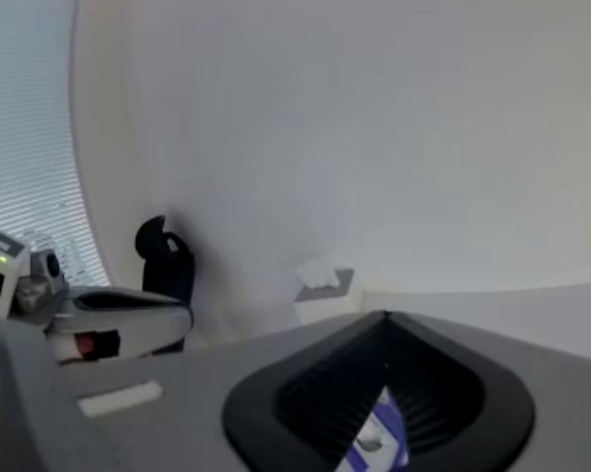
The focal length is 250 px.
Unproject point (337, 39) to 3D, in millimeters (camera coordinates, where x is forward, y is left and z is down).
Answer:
(412, -58, -381)

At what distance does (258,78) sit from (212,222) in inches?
19.33

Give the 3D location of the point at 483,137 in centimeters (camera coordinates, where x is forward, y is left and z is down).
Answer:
(31.5, -29.7, -15.6)

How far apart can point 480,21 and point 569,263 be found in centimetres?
46.5

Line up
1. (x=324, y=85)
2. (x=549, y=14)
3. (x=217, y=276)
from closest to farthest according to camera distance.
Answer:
(x=549, y=14)
(x=324, y=85)
(x=217, y=276)

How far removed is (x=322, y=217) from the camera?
590mm

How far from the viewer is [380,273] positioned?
55.0 cm

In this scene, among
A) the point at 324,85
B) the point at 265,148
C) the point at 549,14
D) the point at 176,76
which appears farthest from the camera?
the point at 176,76

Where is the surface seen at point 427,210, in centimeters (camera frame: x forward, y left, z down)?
(42.8, -24.1, -4.2)

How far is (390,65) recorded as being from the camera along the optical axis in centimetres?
36.8

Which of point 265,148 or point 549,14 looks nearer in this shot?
point 549,14

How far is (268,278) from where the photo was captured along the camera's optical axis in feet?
2.642

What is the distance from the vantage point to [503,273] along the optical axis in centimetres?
37.6

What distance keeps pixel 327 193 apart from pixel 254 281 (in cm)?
43.0

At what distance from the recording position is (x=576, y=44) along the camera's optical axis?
0.508ft

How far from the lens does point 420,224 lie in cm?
44.7

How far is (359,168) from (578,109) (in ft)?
1.355

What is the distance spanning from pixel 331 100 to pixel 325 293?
394mm

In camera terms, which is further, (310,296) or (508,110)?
(310,296)

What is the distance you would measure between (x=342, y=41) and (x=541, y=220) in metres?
0.507

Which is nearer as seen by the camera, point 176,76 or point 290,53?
point 290,53

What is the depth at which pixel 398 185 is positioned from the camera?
1.464ft

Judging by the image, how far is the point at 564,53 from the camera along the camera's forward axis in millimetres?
174
